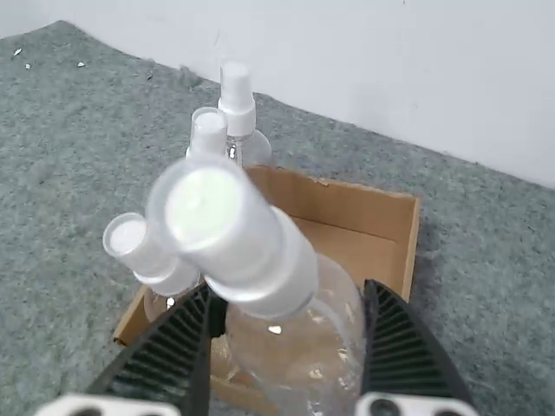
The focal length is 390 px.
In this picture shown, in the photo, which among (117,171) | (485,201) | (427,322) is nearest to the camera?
(427,322)

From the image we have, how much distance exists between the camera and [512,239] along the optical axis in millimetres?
305

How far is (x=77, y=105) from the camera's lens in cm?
43.5

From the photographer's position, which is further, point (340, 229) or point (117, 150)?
point (117, 150)

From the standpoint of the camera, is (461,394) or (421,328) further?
(421,328)

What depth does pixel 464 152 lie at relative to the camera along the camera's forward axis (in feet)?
1.19

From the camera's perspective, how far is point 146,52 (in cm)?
48.7

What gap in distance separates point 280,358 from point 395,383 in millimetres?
39

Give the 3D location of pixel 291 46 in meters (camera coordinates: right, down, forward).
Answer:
(0.005, -0.157, 0.379)

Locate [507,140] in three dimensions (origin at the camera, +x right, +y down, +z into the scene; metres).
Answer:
(0.189, -0.058, 0.335)

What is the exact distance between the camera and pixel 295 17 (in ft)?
1.17

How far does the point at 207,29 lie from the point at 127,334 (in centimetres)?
32.6

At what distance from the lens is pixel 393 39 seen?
0.33 meters

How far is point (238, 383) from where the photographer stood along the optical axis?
199 millimetres

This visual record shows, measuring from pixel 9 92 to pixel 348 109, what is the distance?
1.283 ft

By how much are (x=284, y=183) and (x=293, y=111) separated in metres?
0.15

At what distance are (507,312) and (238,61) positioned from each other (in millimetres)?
346

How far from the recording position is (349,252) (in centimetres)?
30.2

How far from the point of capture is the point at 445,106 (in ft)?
1.12

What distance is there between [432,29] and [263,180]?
0.579ft

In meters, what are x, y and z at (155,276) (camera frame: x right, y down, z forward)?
(-0.051, 0.027, 0.154)

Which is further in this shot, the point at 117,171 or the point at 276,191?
the point at 117,171

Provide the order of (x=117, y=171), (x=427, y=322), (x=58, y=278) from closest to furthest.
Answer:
1. (x=427, y=322)
2. (x=58, y=278)
3. (x=117, y=171)
